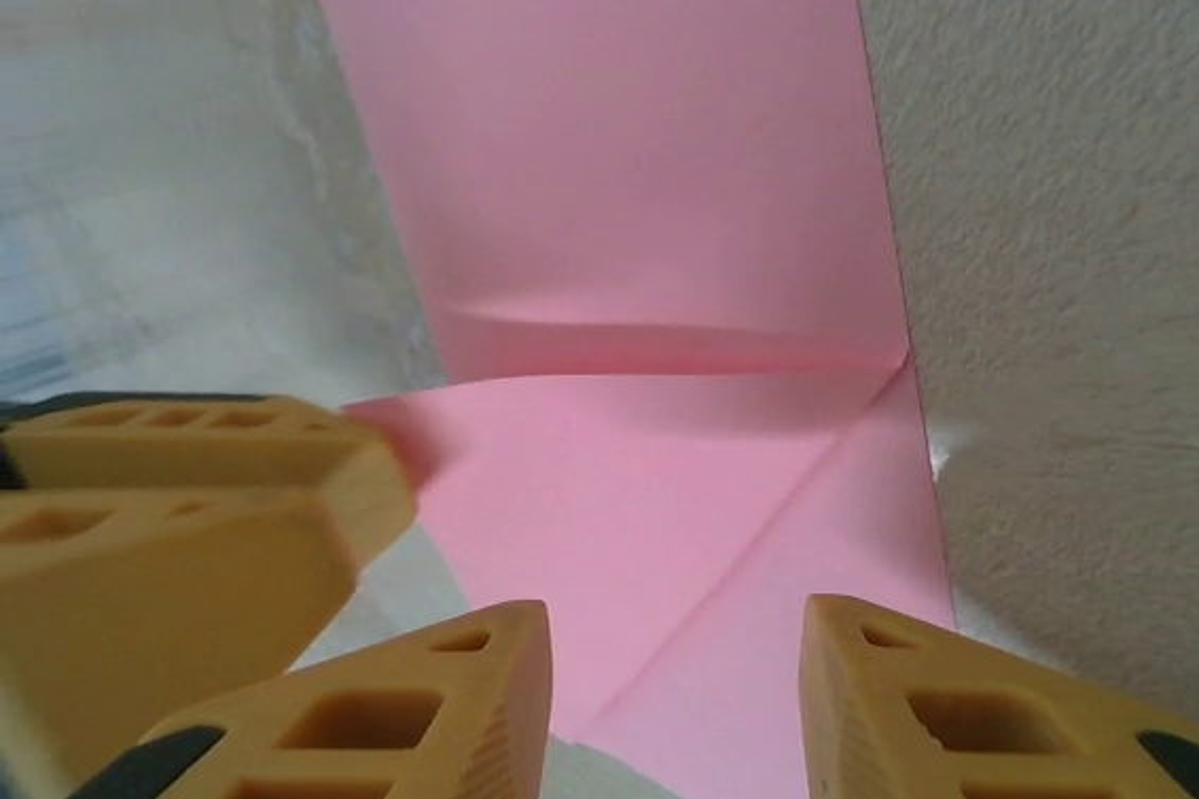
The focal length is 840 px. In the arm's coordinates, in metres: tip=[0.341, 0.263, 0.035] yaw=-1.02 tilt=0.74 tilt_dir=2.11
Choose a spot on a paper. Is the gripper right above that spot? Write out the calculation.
Paper: pixel (636, 149)
Going straight down, the gripper lands at: (802, 533)
Gap right in the image ≈ -0.028 m
Gap up in the image ≈ 0.046 m
Image right, in the arm's axes = (cos(yaw), sin(yaw)) = (cos(-1.02), sin(-1.02)) = (0.523, -0.852)
Image up, in the arm's axes = (-sin(yaw), cos(yaw)) = (0.852, 0.523)
Move = gap right × image right + gap up × image up = -0.028 × (0.523, -0.852) + 0.046 × (0.852, 0.523) = (0.025, 0.048) m
Goal = tip + move = (0.341, 0.263) + (0.025, 0.048) = (0.366, 0.311) m
Distance to move = √(0.025² + 0.048²) = 0.054 m
Lined up (within 0.02 m)? 0.054 ≥ 0.02, so no
